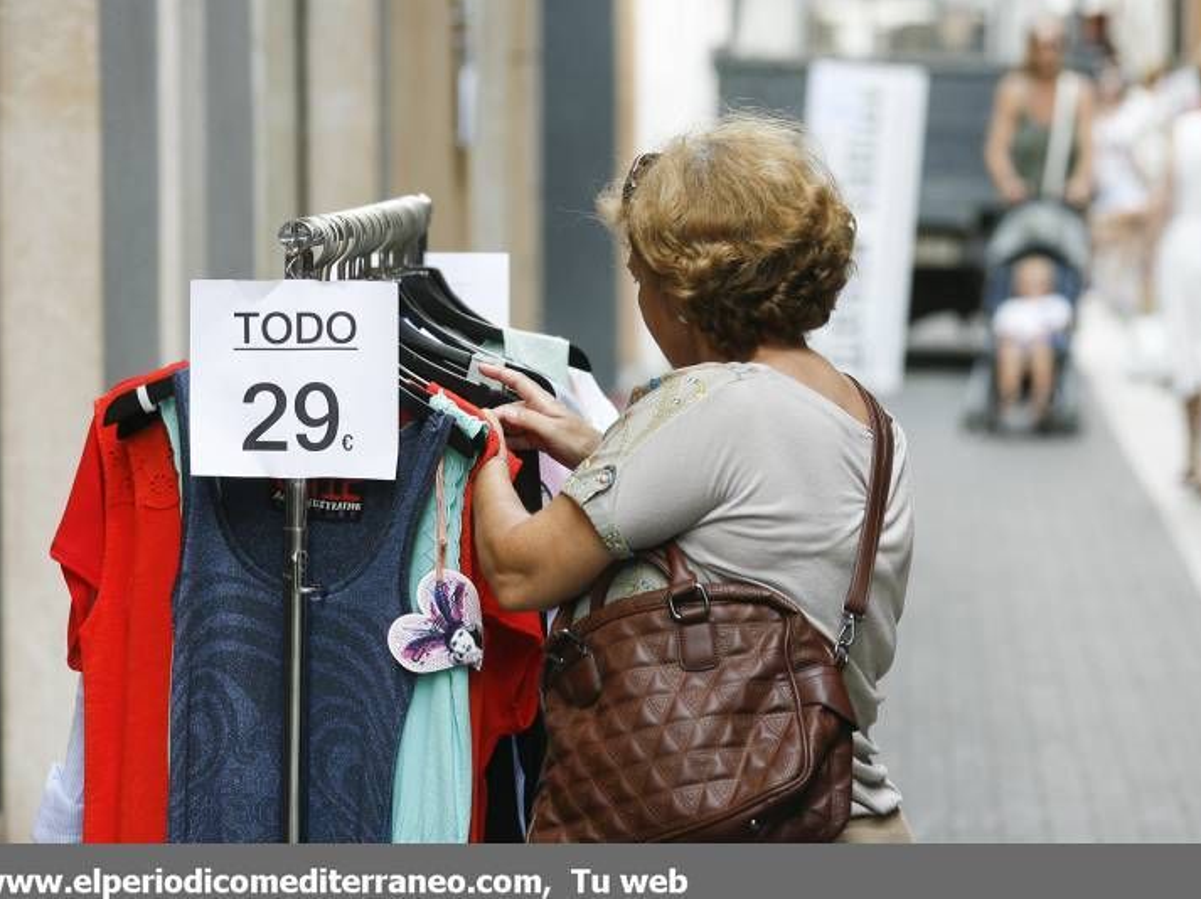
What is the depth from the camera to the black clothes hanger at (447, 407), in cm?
637.1
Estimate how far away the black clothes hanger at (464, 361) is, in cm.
683.2
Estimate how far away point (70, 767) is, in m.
6.65
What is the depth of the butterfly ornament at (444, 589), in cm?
625.8
